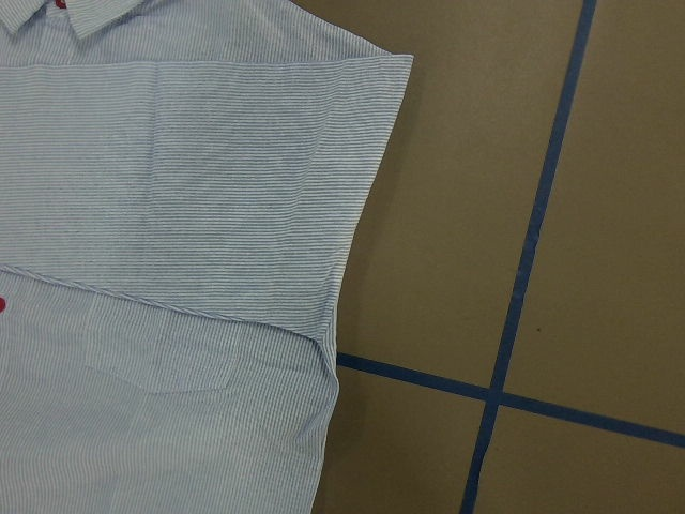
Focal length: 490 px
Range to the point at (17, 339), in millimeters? The camera is 371 millimeters from the point at (17, 339).
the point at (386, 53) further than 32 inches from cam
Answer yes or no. no
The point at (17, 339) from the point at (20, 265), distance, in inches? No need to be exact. Straight line: 2 inches.
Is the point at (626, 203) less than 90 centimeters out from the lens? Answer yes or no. yes
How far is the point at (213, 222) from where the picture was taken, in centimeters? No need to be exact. Around 38 centimeters.
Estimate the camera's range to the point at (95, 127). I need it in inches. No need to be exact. The camera is 15 inches from the point at (95, 127).
